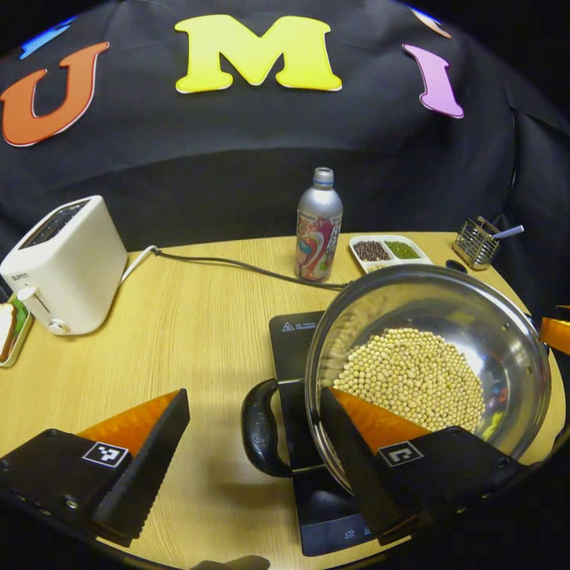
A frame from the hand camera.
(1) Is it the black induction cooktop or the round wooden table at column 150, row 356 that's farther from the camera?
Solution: The round wooden table
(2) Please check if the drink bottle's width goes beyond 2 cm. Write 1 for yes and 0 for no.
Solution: 1
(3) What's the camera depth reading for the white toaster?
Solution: Approx. 25.4 cm
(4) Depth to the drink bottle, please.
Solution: Approx. 31.9 cm
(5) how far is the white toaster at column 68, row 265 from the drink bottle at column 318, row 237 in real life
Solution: Approx. 32.8 cm
